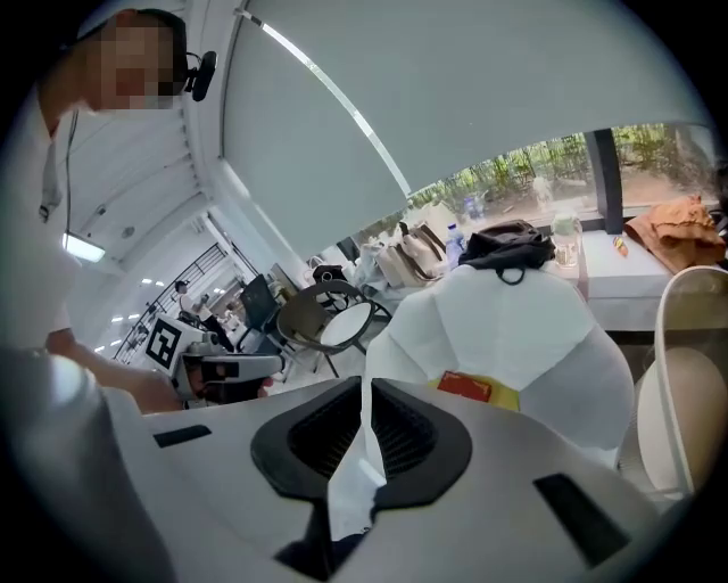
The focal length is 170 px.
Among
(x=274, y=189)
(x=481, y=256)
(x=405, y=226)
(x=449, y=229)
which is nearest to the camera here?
(x=481, y=256)

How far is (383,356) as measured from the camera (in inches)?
27.41

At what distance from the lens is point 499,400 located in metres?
0.41

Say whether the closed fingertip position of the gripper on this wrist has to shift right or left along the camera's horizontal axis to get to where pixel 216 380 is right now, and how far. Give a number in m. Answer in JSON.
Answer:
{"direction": "left", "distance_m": 0.173}

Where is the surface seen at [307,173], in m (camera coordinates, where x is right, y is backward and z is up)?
(-0.392, -1.009, 0.811)

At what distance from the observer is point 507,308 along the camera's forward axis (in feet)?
1.24

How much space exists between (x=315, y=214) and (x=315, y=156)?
1.545ft

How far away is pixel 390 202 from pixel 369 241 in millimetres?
752

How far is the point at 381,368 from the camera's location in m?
0.68

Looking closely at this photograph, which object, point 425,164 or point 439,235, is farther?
point 439,235

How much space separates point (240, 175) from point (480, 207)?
2388 mm

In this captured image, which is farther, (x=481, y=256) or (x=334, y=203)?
(x=334, y=203)

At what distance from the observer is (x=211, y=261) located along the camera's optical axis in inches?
181.36

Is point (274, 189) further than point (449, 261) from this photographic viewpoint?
Yes

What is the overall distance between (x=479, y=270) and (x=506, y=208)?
0.78m

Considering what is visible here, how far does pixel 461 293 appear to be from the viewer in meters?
0.50

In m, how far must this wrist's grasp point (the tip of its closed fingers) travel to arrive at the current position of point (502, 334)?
0.49

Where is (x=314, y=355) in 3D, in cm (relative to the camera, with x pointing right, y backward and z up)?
(-53.6, -172.6, -67.7)

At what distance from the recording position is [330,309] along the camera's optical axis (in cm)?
152.9

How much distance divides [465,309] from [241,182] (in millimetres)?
2513

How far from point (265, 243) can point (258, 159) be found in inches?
37.73

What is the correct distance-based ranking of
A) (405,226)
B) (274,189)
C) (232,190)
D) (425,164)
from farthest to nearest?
(232,190), (274,189), (405,226), (425,164)

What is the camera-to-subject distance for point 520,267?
1.137 ft

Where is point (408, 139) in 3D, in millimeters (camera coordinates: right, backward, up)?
(182, -564, 634)

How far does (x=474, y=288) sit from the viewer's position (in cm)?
45.9

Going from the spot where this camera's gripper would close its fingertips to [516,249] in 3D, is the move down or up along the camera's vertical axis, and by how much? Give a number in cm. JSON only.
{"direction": "up", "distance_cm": 16.4}

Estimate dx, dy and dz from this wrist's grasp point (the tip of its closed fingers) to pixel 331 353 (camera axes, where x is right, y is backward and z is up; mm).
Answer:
(-165, -744, -264)
